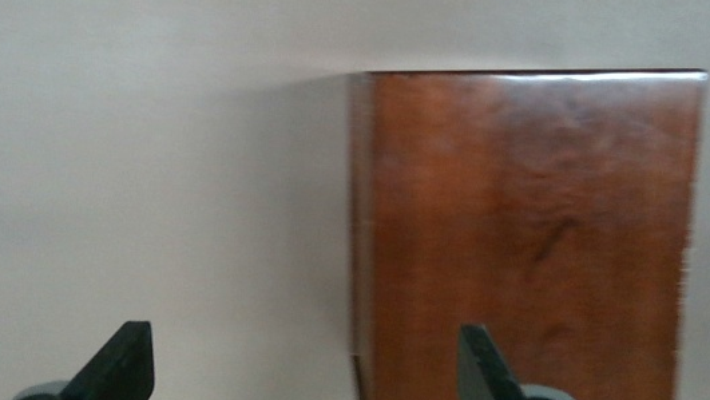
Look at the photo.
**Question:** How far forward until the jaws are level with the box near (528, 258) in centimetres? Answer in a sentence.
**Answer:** The box near (528, 258) lies ahead of the gripper tips, along the gripper axis, by 24.0 cm.

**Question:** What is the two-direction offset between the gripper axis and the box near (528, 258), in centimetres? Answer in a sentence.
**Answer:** In gripper coordinates, pointing the fingers straight at the box near (528, 258) calls for a shift of 16.1 cm to the right and 4.0 cm down.

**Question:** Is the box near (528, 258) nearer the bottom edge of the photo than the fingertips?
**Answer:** No.

